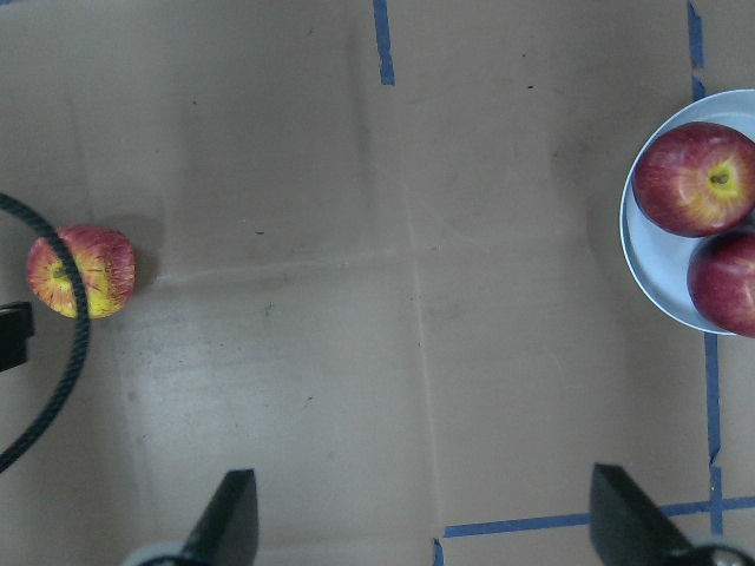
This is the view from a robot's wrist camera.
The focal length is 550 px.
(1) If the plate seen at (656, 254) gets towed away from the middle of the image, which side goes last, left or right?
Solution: Left
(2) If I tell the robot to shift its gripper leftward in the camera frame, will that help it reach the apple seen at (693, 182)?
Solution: No
